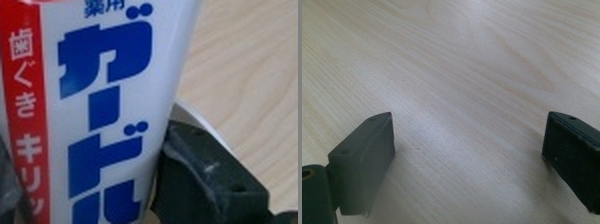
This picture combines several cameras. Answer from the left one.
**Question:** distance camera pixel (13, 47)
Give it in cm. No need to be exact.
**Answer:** 6 cm

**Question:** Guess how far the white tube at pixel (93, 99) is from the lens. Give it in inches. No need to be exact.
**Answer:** 3 in

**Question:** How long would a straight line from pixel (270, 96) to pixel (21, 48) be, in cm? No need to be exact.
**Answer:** 24 cm

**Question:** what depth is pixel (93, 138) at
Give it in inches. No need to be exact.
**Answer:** 3 in

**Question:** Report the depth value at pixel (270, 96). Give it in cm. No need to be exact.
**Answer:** 28 cm

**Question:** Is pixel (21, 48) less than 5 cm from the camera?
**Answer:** no

